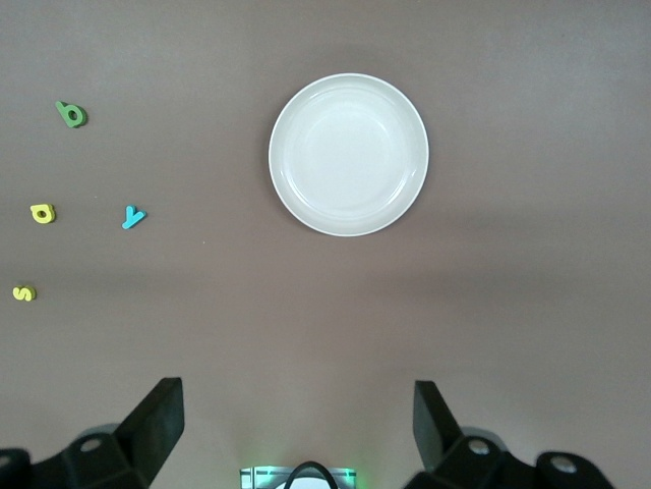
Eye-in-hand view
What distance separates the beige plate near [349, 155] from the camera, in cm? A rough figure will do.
Around 50 cm
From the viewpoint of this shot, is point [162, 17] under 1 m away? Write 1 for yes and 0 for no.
1
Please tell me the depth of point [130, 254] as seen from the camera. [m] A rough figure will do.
Around 0.54 m
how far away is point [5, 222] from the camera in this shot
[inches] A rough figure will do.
Around 21 in
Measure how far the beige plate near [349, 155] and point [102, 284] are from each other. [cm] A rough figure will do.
Around 39 cm
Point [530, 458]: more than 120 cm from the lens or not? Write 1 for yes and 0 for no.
0
